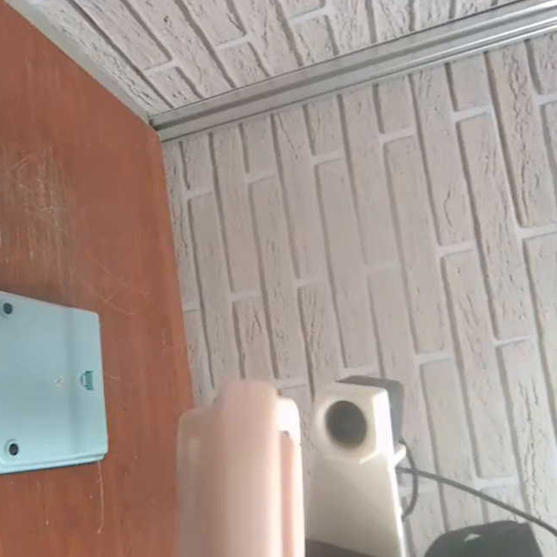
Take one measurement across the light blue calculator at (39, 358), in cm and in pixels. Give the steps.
Real size ≈ 11.7 cm
Edge pixels: (36, 299), (45, 468)
Size in the image = √((45 − 36)² + (468 − 299)²) = 169 px
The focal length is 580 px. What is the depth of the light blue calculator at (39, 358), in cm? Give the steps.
Distance from the camera = focal length × real size ÷ size in the image = 580 × 11.7 ÷ 169 = 40.2 cm
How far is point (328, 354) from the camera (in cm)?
75.0
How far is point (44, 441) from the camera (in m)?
0.417
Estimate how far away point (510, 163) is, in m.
0.692
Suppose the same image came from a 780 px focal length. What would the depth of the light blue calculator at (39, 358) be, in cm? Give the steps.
Distance from the camera = focal length × real size ÷ size in the image = 780 × 11.7 ÷ 169 = 54.0 cm
